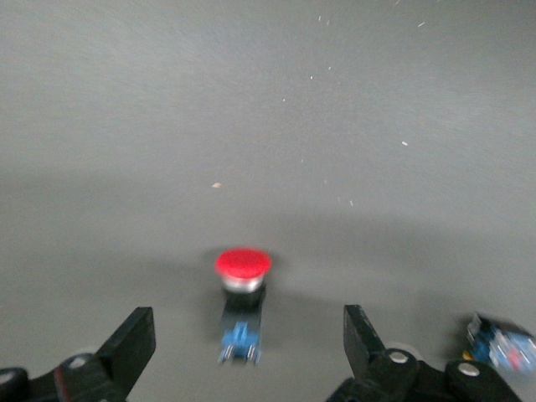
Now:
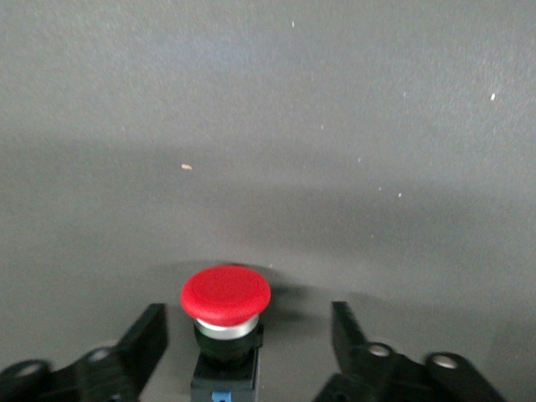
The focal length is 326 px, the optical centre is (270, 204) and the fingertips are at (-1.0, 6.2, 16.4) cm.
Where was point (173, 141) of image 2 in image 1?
[209, 168]
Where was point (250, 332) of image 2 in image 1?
[258, 287]
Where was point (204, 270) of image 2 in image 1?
[229, 249]
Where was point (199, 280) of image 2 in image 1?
[226, 254]
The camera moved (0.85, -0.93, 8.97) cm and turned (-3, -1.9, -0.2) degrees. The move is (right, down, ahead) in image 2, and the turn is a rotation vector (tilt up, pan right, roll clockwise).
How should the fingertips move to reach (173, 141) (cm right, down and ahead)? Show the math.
Same point in image 1: (209, 168)
Lens distortion: small
With the camera's turn undone = (209, 168) rotated by (3, 1.9, 0.2) degrees = (220, 151)
Shift in x = 220 - 173 = 47 px
Pixels from centre = 220 - 270 = -50 px
Depth = (focal length * move right - pixels from centre * move ahead) / shift = (326 * 0.85 - (-50) * 8.97) / 47 = (277.1 - (-448.5)) / 47 = 725.6 / 47 = 15.4 cm
Right of the camera = (x - centre x) * depth / focal length = (173 - 270) * 15.4 / 326 = -4.6 cm
Down from the camera = (y - centre y) * depth / focal length = (141 - 204) * 15.4 / 326 = -3.0 cm
From the fingertips = (right, down, depth) - fingertips = (-4.6, -3.0, 15.4) - (-1.0, 6.2, 16.4) = (-3.6, -9.2, -1.0) cm
Would the fingertips close on that exact spot? no
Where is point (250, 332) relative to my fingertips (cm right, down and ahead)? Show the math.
Same point in image 1: (258, 287)
Lens distortion: small
With the camera's turn undone = (258, 287) rotated by (3, 1.9, 0.2) degrees = (269, 269)
Shift in y = 269 - 332 = -63 px
Pixels from centre = 269 - 204 = 65 px
Depth = (focal length * move down - pixels from centre * move ahead) / shift = (326 * (-0.93) - 65 * 8.97) / (-63) = (-303.18 - 583.05) / (-63) = -886.23 / (-63) = 14.1 cm
Right of the camera = (x - centre x) * depth / focal length = (250 - 270) * 14.1 / 326 = -0.9 cm
Down from the camera = (y - centre y) * depth / focal length = (332 - 204) * 14.1 / 326 = 5.5 cm
From the fingertips = (right, down, depth) - fingertips = (-0.9, 5.5, 14.1) - (-1.0, 6.2, 16.4) = (0.1, -0.7, -2.3) cm
Would the fingertips close on that exact spot? yes
